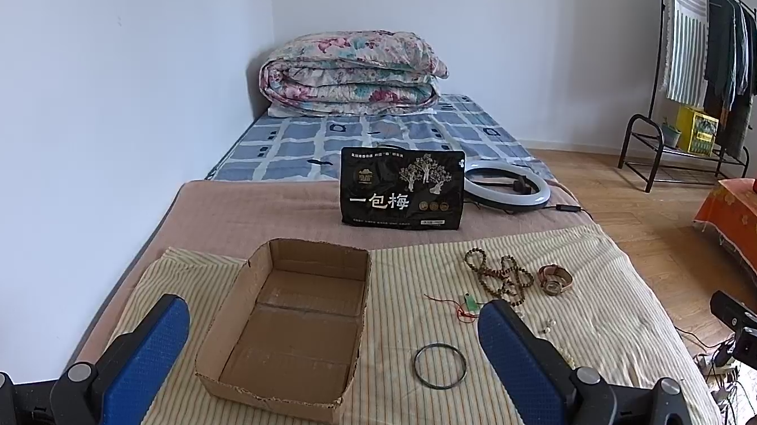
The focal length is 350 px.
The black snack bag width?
15.0 centimetres.
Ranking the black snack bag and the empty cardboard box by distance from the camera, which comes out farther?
The black snack bag.
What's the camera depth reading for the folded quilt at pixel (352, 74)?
128.6 centimetres.
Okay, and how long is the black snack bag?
23.4 centimetres.
